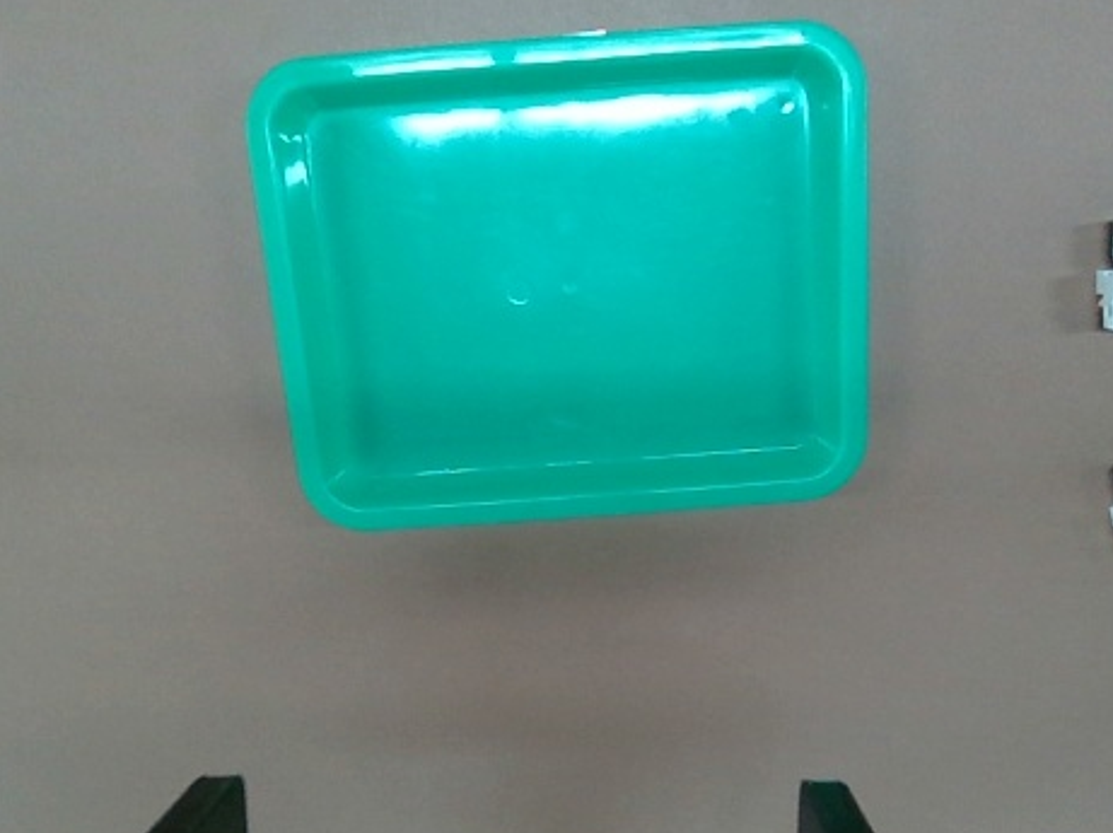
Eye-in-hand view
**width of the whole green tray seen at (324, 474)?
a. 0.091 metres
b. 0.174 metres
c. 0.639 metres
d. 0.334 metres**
d. 0.334 metres

